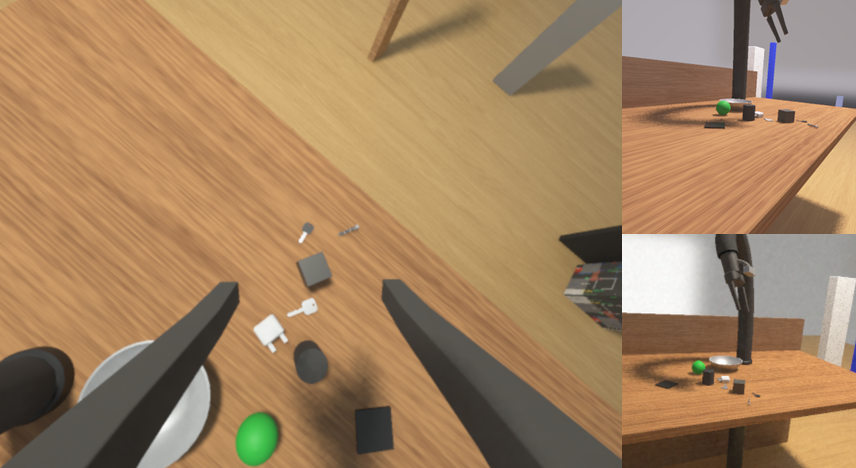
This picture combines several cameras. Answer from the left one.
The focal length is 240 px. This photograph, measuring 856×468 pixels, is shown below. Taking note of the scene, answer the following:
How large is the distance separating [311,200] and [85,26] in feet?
1.671

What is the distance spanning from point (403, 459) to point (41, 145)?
29.79 inches

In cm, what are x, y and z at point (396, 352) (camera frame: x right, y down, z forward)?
(14.7, 20.1, 40.8)

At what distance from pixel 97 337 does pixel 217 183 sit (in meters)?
0.285

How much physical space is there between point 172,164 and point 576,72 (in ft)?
8.490

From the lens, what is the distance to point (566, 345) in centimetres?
120.5

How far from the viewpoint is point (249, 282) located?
0.398 metres

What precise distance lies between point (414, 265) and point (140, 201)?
1.586ft

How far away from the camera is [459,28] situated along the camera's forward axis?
5.070 feet

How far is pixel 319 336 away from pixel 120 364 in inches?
10.96

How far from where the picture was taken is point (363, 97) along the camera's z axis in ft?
4.365

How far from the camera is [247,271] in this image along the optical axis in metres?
0.401

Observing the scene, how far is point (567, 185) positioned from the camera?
1416 millimetres

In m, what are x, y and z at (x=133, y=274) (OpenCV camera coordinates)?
(-0.271, 0.061, 0.377)

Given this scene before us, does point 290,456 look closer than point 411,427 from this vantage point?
Yes

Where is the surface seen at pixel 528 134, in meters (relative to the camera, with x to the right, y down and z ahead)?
(1.332, -0.609, 1.451)

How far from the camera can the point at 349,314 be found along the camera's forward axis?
41.0 cm

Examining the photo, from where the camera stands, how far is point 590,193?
1.429 meters

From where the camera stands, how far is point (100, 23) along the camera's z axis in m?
0.452
